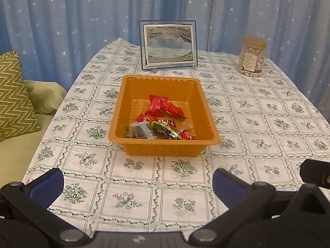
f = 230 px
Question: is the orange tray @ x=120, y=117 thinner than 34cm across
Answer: yes

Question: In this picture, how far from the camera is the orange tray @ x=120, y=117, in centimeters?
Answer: It's roughly 48.1cm from the lens.

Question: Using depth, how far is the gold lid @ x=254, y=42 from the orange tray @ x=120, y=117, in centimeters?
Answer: It comes to 58.9cm.

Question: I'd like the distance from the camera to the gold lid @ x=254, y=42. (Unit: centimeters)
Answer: Looks like 72.4cm.

